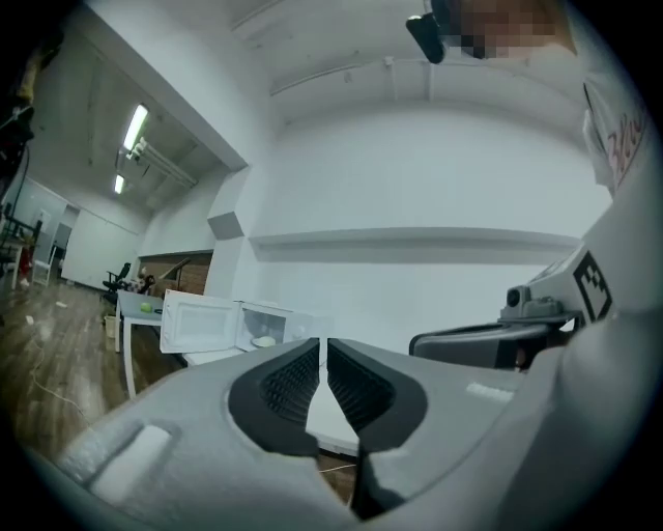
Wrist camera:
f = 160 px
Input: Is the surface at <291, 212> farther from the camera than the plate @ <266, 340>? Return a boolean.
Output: True
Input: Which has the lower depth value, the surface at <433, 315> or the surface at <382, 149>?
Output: The surface at <433, 315>.
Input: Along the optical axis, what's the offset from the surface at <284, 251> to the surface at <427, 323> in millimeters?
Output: -445 millimeters.
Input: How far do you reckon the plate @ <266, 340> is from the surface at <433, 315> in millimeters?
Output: 878 millimeters.
